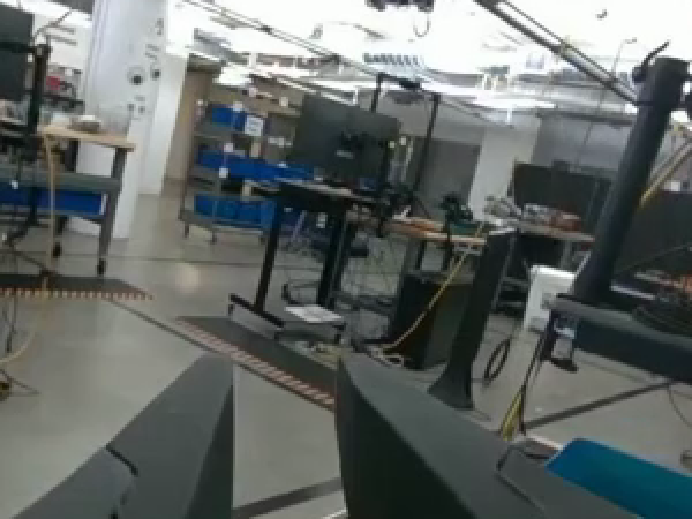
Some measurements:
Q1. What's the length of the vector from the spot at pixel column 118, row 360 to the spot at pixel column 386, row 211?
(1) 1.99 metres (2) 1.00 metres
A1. (1)

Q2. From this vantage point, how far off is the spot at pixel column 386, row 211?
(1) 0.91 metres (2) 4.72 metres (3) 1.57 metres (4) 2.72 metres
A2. (2)

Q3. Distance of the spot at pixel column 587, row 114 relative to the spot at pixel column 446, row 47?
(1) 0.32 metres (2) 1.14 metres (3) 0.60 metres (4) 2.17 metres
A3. (2)

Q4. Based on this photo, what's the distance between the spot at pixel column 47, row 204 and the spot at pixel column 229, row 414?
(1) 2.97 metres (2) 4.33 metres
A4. (2)

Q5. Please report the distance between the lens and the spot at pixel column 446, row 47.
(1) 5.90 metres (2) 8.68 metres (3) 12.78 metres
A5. (1)

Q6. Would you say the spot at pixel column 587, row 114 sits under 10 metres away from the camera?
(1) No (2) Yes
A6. (2)

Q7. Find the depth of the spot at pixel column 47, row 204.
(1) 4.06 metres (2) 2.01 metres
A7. (1)

